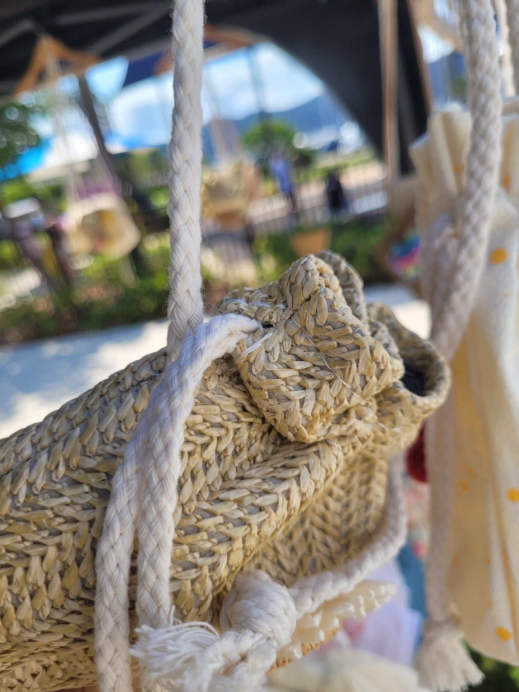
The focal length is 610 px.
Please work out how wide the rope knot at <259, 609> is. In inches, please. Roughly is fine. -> About 1 in.
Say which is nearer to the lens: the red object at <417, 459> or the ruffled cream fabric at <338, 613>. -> The ruffled cream fabric.
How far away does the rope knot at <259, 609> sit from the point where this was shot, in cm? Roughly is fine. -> About 20 cm.
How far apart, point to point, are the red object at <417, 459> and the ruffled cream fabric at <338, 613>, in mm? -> About 91 mm.
